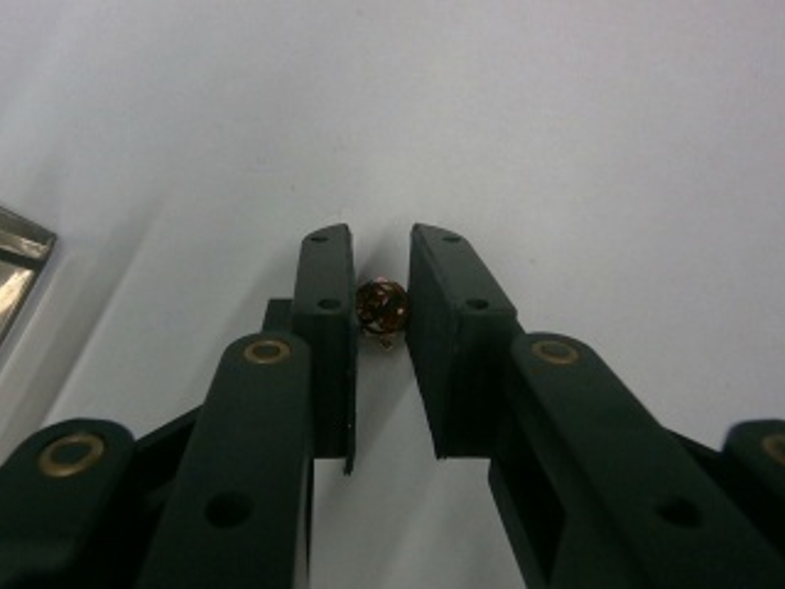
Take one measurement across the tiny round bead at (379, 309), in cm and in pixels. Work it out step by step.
Real size ~ 1.1 cm
Edges: (365, 333), (396, 283)
Size in the image = sqrt((396 - 365)**2 + (333 - 283)**2) = 59 px
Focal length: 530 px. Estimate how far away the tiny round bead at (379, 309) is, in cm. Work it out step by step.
Depth = focal length * real size / size in the image = 530 * 1.1 / 59 = 9.9 cm
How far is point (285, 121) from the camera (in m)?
0.116
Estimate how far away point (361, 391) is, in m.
0.112
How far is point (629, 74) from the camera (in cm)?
12.0
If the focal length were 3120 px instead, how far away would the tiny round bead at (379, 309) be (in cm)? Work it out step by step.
Depth = focal length * real size / size in the image = 3120 * 1.1 / 59 = 58.2 cm
